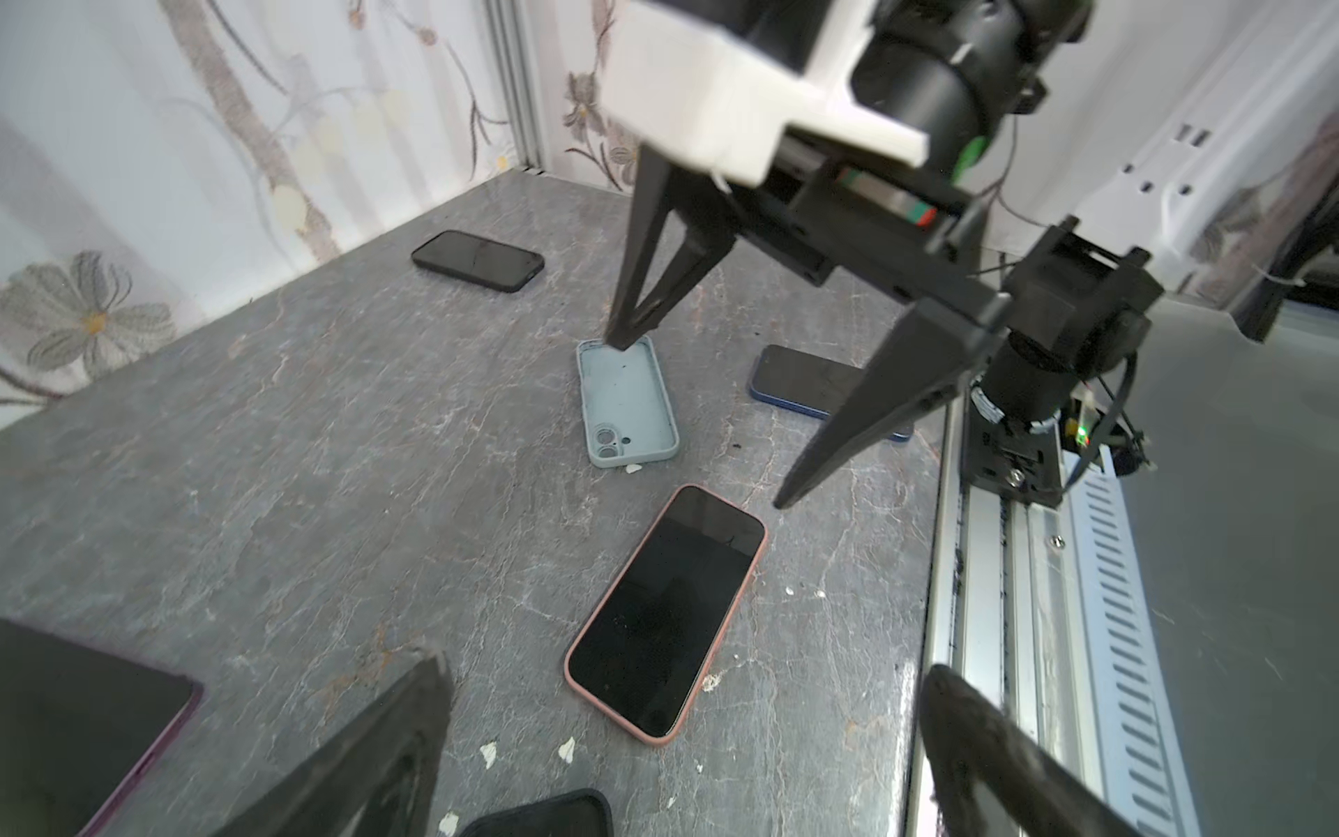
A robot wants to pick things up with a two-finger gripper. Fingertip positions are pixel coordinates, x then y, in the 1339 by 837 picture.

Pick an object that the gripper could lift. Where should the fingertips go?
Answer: [[620, 559], [740, 631]]

